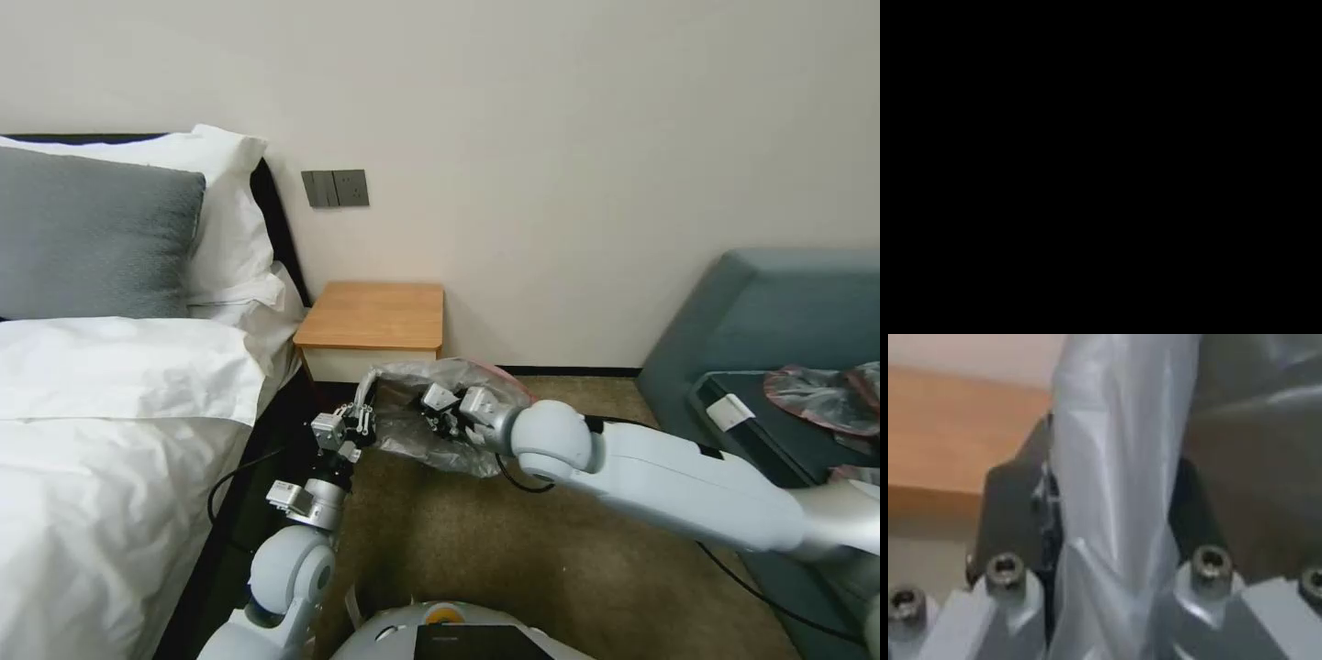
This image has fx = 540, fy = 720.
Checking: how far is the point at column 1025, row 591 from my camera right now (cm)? 10.2
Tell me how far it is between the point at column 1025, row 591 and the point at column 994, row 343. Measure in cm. 56.9
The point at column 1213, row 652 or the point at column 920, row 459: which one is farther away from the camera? point at column 920, row 459
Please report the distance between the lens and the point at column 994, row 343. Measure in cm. 63.6
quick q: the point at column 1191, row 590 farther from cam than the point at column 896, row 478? no
